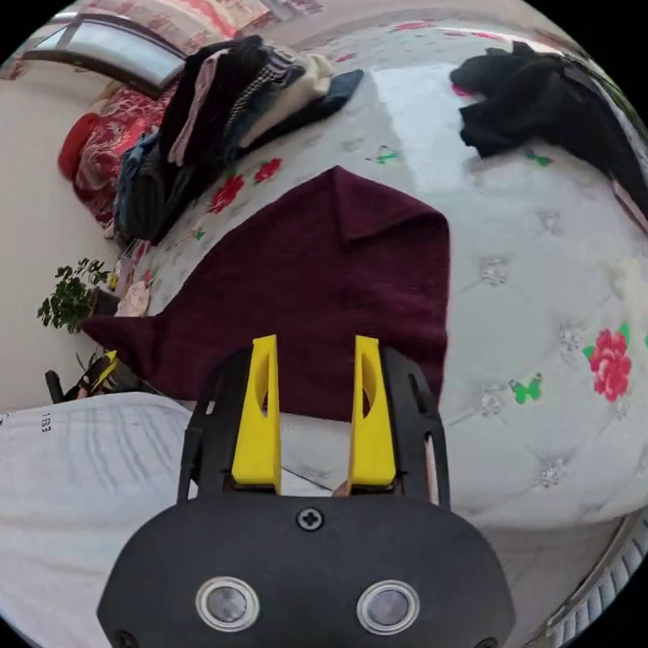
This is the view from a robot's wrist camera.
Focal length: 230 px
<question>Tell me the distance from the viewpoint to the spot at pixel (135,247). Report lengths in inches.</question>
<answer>about 47 in</answer>
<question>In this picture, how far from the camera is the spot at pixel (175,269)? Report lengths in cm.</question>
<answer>about 71 cm</answer>
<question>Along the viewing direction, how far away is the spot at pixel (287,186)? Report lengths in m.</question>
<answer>about 0.50 m</answer>
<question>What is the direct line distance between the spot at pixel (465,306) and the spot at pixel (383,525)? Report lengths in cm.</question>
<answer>about 29 cm</answer>
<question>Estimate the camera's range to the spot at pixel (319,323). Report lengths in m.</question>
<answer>about 0.35 m</answer>
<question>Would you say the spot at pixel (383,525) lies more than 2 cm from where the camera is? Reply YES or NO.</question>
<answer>YES</answer>
